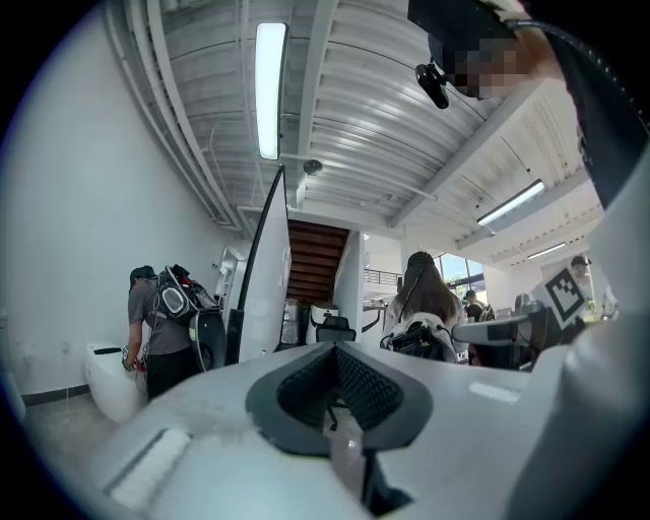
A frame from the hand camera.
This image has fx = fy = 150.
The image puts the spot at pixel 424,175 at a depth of 1.62 m.
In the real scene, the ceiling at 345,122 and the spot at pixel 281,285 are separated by 1.67 m, point to point.
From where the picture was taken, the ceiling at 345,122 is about 1.20 m away.
